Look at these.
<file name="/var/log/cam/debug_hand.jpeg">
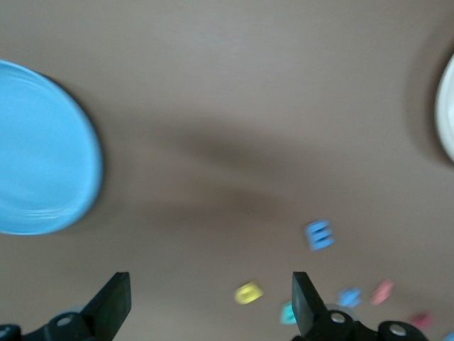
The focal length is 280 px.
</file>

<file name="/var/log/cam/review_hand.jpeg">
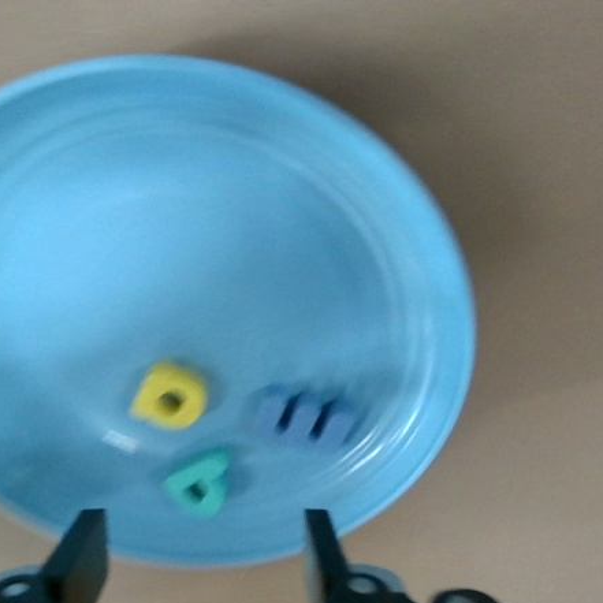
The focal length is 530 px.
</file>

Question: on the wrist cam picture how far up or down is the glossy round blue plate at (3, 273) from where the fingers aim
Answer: From the hand camera's perspective, the glossy round blue plate at (3, 273) is offset from the gripper centerline by 3.2in up.

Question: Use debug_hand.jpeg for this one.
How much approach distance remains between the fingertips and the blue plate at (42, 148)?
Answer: The remaining forward travel before the fingers are even with the blue plate at (42, 148) is 6.5in.

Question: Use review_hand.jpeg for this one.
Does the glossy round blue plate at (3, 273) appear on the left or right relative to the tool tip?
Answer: To line up with the glossy round blue plate at (3, 273), the gripper must shift left.

